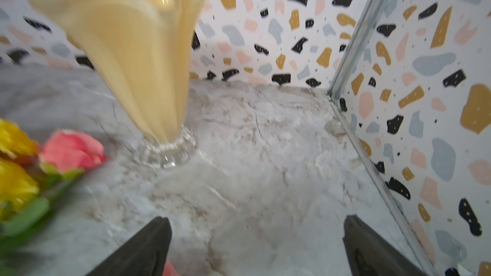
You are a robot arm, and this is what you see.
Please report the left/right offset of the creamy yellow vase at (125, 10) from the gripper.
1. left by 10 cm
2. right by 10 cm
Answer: 1
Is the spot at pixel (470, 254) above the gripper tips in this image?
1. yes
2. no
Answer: 2
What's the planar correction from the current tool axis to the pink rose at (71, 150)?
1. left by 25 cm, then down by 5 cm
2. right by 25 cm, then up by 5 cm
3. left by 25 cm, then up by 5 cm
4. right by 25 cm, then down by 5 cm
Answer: 1
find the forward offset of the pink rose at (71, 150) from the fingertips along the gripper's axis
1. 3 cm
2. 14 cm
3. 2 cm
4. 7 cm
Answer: 2
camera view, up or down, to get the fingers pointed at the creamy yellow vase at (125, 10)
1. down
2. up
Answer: 2
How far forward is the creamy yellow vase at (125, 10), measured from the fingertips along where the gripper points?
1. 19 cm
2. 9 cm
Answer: 2
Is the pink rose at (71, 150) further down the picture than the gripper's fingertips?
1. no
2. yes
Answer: 1
